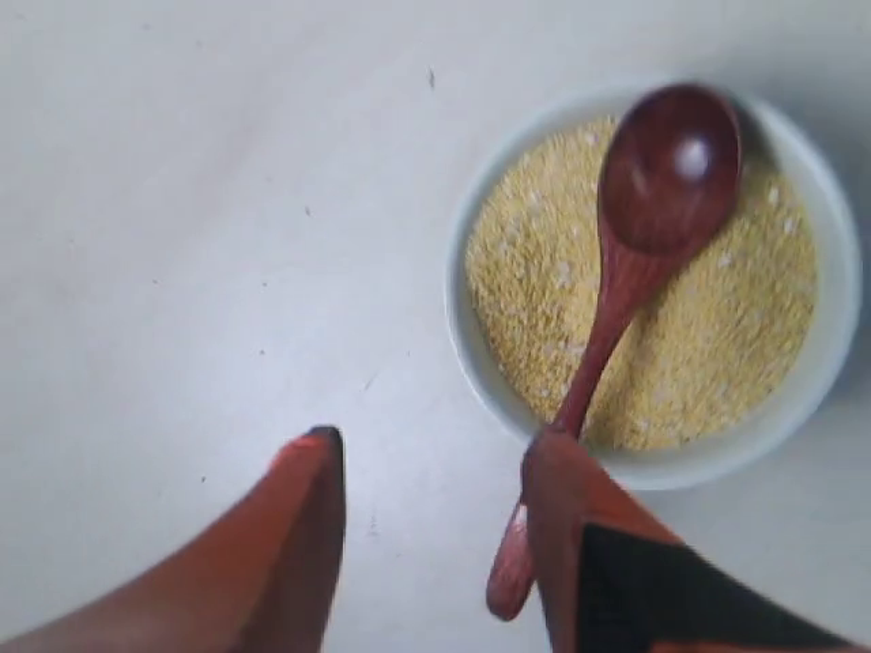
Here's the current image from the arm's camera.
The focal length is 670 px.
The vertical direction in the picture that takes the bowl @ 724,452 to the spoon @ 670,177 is up.
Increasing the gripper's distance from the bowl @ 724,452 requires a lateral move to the left.
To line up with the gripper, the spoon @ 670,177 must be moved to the left in this image.
